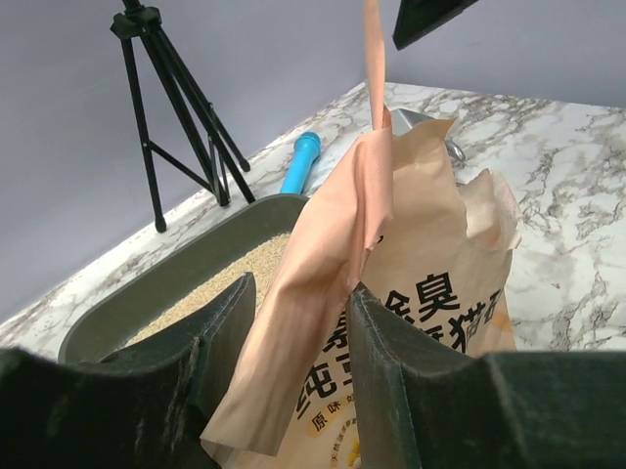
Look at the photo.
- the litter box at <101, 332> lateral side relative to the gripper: Left
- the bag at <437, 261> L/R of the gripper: Right
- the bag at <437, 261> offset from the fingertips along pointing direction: 32mm
